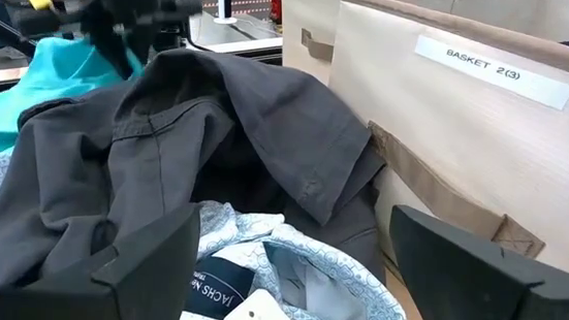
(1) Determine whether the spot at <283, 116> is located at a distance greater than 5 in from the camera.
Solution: Yes
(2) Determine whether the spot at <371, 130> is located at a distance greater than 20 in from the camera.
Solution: No
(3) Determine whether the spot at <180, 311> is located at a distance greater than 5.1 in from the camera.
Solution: No
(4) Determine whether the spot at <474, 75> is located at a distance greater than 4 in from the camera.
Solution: Yes
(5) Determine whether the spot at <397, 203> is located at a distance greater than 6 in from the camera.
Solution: Yes
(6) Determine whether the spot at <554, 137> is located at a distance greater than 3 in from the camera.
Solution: Yes
